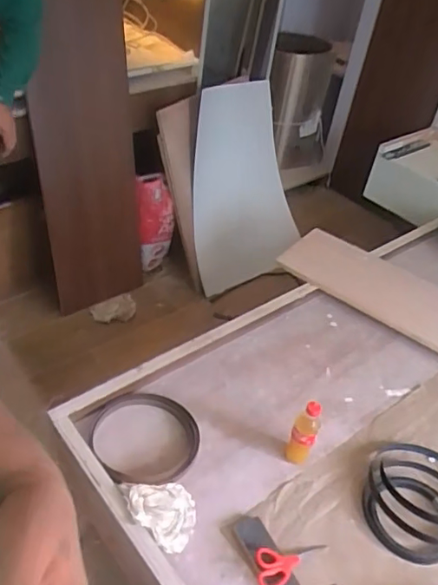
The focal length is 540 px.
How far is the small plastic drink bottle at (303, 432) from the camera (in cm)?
117.1
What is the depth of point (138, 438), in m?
1.224
